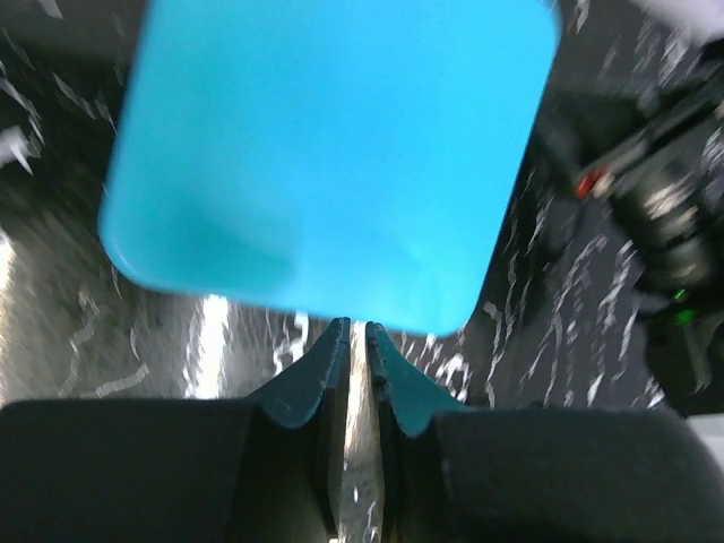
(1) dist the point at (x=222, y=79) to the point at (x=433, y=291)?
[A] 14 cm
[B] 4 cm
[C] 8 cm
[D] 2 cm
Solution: [A] 14 cm
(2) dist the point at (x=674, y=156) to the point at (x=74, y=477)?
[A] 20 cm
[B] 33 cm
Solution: [B] 33 cm
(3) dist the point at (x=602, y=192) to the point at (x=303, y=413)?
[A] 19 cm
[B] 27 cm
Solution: [B] 27 cm
